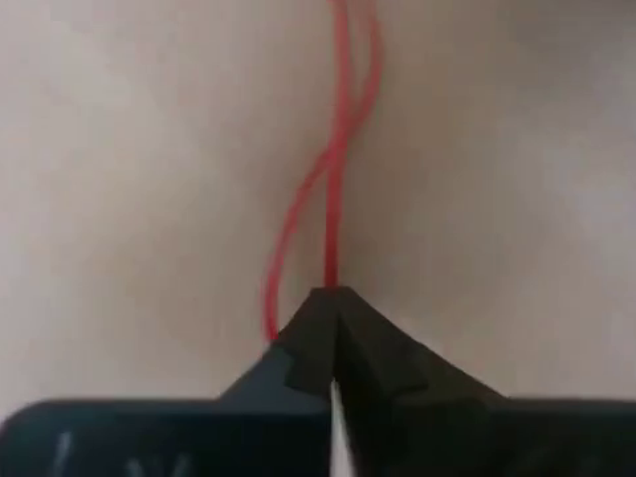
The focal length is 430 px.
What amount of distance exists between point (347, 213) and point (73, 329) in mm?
72

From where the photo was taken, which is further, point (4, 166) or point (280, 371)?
point (4, 166)

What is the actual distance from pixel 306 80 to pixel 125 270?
0.06 m

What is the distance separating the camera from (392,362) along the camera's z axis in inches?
2.62

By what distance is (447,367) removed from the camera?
2.61 inches

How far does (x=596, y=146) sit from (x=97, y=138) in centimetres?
11.5

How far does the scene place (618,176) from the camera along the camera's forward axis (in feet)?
0.35

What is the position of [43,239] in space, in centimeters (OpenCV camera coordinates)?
(-6.5, 0.0, 9.7)

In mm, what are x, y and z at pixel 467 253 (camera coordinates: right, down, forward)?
(35, 4, 106)

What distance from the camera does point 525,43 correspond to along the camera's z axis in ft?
0.33

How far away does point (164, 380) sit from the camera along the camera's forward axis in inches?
4.11

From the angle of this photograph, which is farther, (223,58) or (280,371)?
(223,58)

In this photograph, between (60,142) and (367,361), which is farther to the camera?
(60,142)

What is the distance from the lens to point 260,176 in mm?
99

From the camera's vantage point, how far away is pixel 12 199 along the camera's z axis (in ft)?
0.31

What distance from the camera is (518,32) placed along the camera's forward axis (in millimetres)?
99

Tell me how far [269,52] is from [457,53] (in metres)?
0.04

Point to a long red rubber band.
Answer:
(333, 202)
